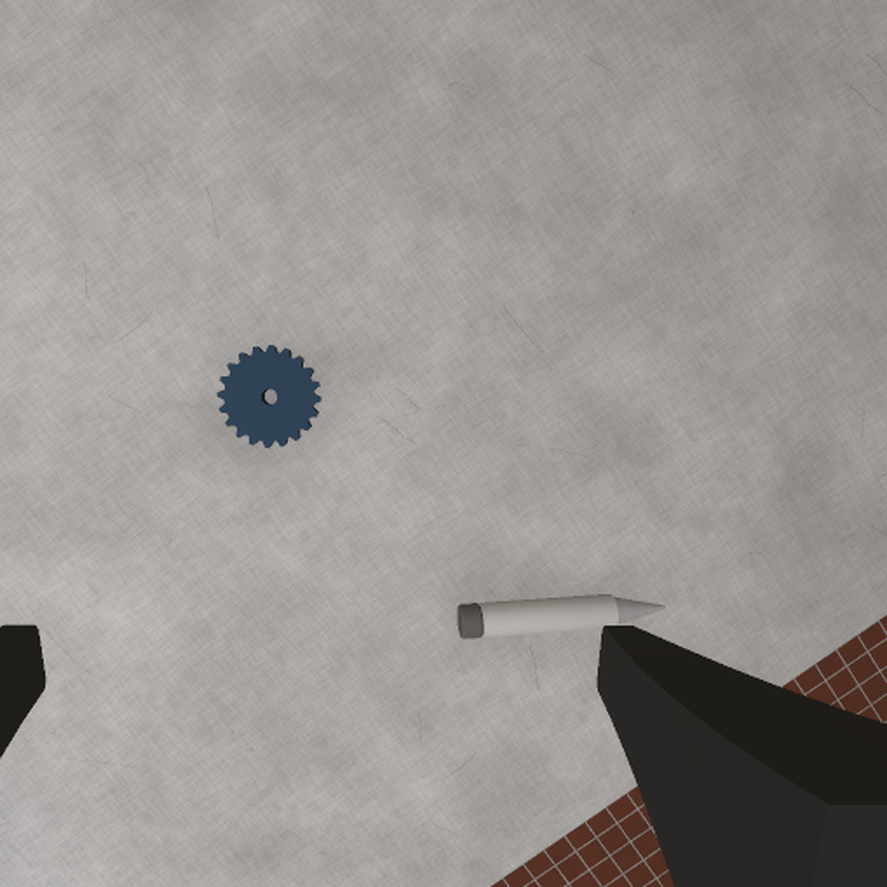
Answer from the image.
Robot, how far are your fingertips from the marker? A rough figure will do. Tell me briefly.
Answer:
I estimate 24 cm.
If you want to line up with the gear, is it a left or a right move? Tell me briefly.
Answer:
My answer: left.
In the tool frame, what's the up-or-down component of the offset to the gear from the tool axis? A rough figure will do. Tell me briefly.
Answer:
About 1 cm up.
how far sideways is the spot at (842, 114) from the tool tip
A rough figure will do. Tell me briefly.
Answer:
Approximately 25 cm to the right.
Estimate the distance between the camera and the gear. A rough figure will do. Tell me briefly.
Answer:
It's roughly 33 cm from the lens.
